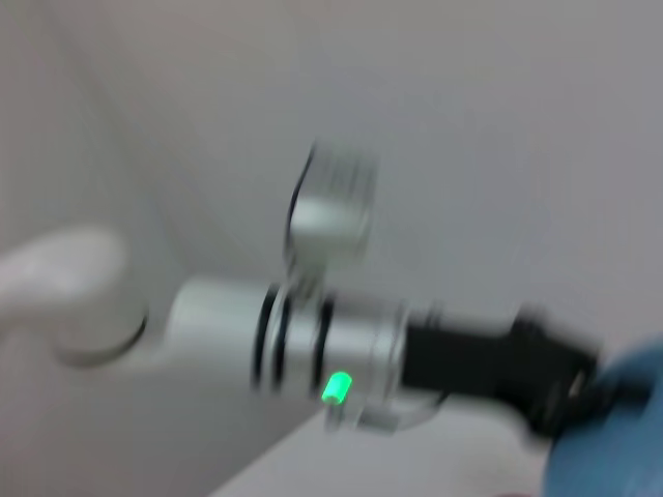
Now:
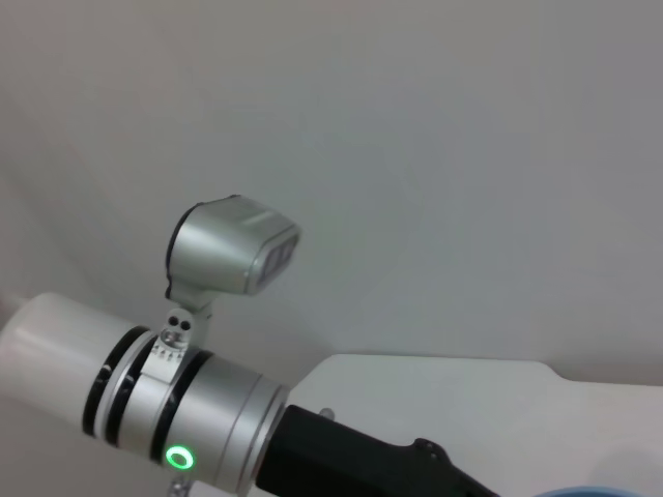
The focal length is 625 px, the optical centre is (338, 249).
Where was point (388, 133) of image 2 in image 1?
[501, 149]
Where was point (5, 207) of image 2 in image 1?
[113, 176]
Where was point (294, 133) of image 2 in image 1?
[404, 138]
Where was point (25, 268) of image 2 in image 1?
[123, 234]
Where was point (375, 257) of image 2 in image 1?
[466, 266]
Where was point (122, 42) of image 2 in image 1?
[248, 36]
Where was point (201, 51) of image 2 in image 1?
[324, 52]
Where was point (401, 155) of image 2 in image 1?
[510, 172]
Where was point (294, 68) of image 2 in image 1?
[415, 78]
